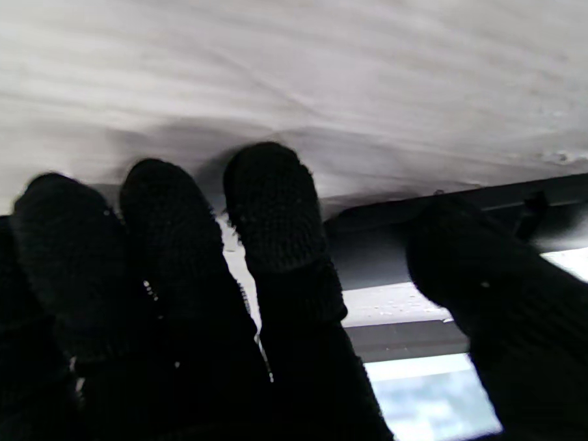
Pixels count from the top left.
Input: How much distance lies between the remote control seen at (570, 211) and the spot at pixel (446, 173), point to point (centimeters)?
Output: 3.5 cm
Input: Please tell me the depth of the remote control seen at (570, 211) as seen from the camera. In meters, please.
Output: 0.102 m
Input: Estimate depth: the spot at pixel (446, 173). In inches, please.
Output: 3.8 in
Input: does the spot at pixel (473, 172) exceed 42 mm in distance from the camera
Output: Yep
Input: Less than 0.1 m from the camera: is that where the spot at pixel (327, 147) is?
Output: Yep
